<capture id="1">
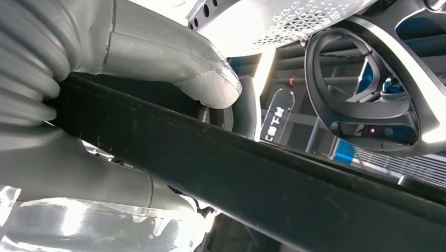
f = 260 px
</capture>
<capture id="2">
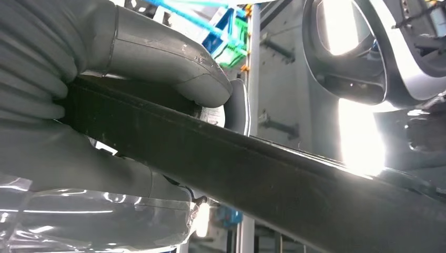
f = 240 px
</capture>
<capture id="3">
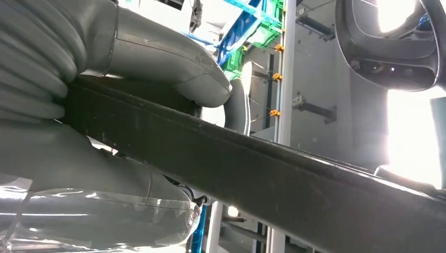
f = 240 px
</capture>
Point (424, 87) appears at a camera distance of 27 cm.
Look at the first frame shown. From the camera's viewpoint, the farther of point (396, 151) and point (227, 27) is point (396, 151).
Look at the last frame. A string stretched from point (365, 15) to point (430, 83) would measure 12 cm.
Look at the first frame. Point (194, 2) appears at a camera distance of 23 cm.
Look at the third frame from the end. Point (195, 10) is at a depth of 25 cm.
